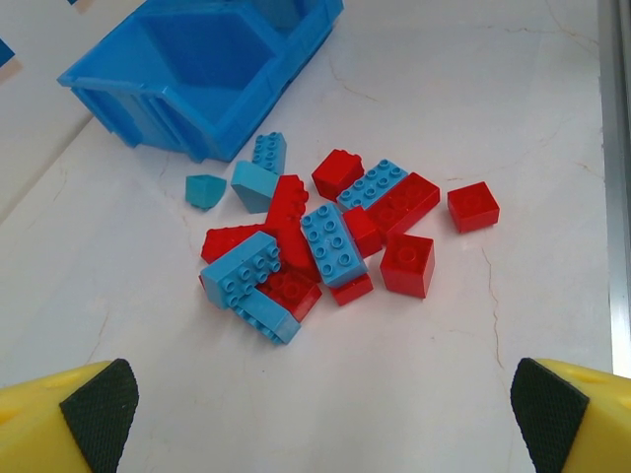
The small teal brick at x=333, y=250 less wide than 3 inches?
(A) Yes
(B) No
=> A
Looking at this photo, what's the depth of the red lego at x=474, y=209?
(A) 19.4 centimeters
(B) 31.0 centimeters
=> B
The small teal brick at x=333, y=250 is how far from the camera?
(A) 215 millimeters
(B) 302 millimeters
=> B
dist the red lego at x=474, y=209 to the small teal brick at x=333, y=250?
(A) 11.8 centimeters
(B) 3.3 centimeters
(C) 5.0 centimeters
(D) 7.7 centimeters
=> A
